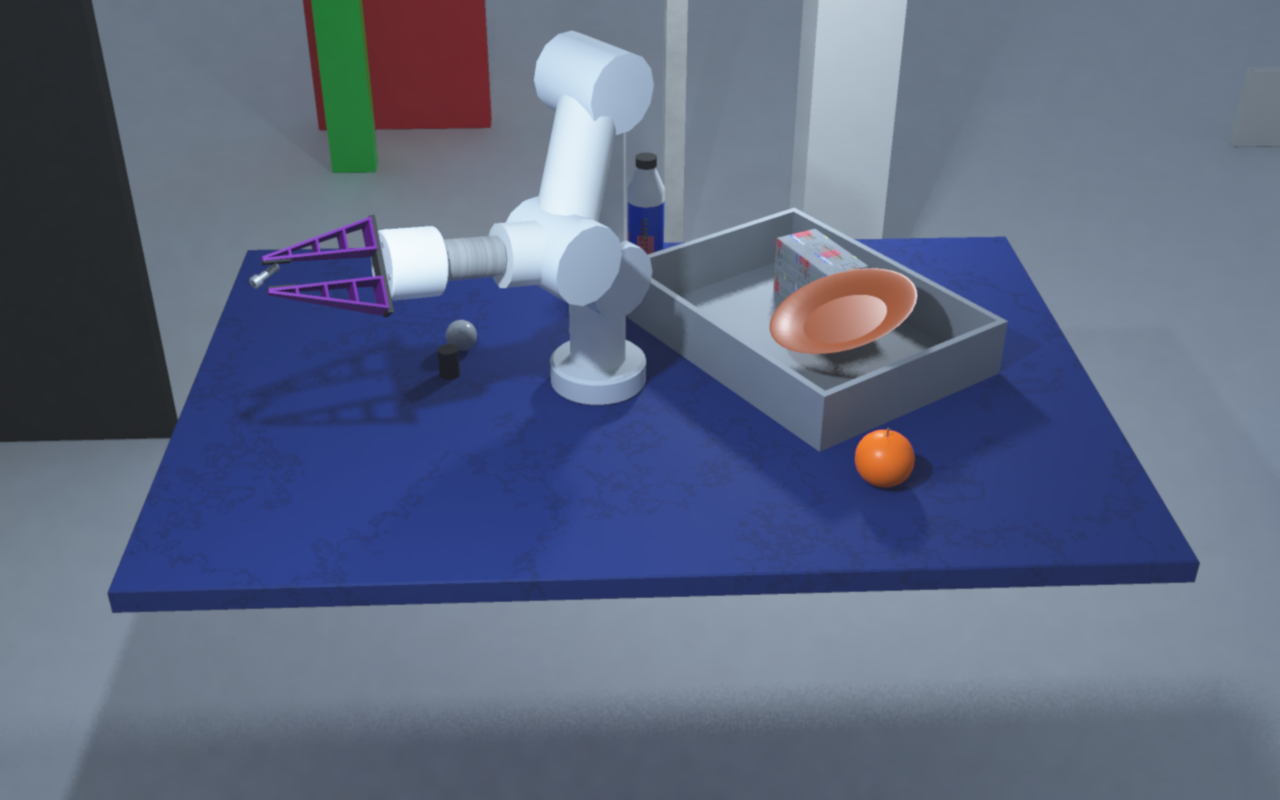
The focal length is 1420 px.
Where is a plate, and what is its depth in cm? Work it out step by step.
Location: (843, 311)
Opposite edges: (771, 335), (914, 287)
Span in pixels = sqrt((914 - 771)^2 + (335 - 287)^2) = 151 px
Actual span ≈ 18.4 cm
Distance = focal length * actual span / span in pixels = 1420 * 18.4 / 151 = 173.0 cm
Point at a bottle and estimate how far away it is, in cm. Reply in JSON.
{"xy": [646, 205], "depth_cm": 197.1}
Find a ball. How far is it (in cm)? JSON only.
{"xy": [461, 334], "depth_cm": 180.1}
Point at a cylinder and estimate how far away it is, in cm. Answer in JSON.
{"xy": [448, 362], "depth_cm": 175.4}
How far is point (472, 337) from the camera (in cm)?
180.9
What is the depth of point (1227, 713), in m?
2.22
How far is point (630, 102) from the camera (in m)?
1.54
